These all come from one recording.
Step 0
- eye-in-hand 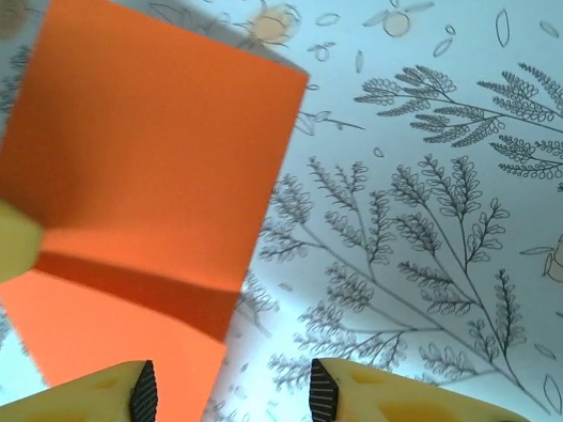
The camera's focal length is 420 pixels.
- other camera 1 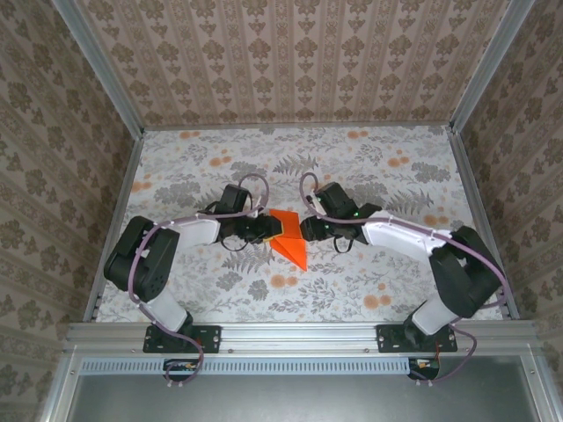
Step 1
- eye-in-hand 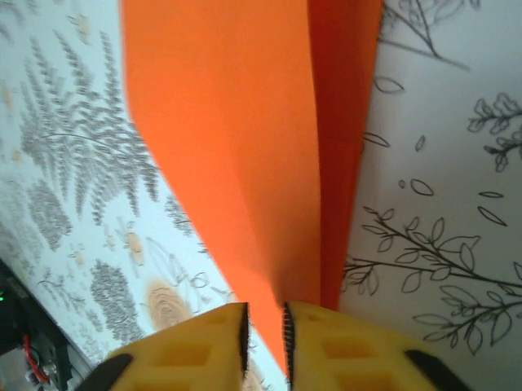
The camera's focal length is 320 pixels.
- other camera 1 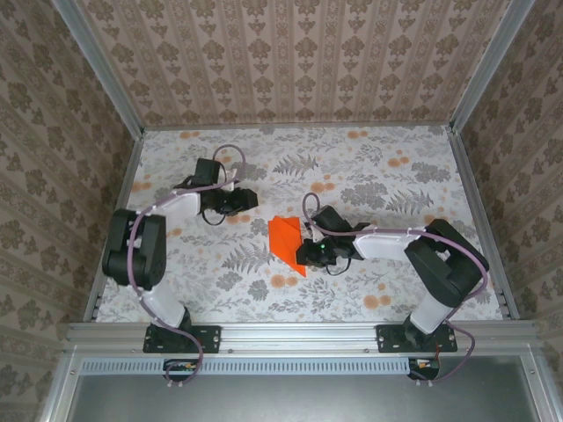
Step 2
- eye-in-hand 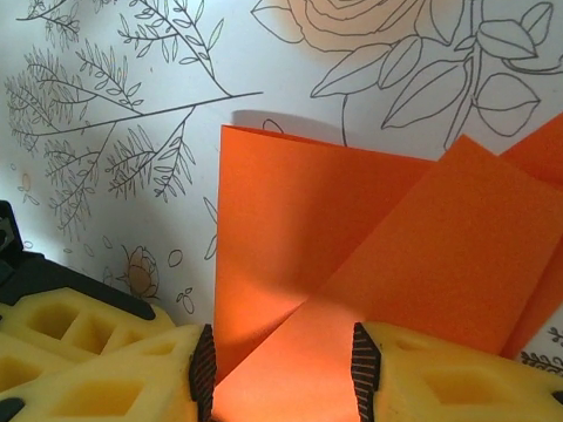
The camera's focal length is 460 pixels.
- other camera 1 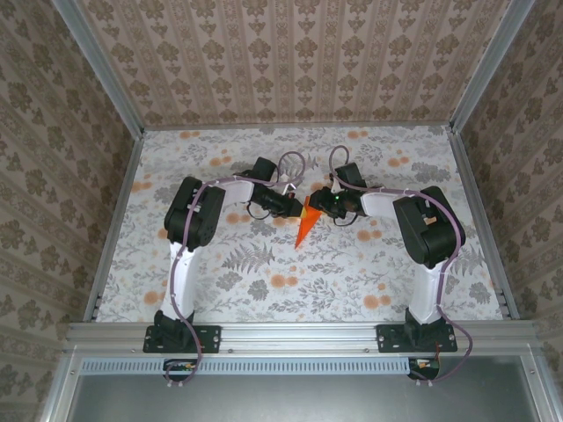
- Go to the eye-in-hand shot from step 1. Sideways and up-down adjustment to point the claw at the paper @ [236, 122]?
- Slide 0.9 cm to the left and 5.1 cm up.
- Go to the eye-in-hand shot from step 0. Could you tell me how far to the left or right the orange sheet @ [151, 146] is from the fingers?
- About 3.0 cm to the left, I think.
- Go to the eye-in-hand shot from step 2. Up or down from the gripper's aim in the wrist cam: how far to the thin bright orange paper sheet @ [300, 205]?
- Just 2.4 cm up.
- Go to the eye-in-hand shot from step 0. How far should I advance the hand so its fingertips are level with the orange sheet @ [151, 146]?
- That'd be 8.6 cm.
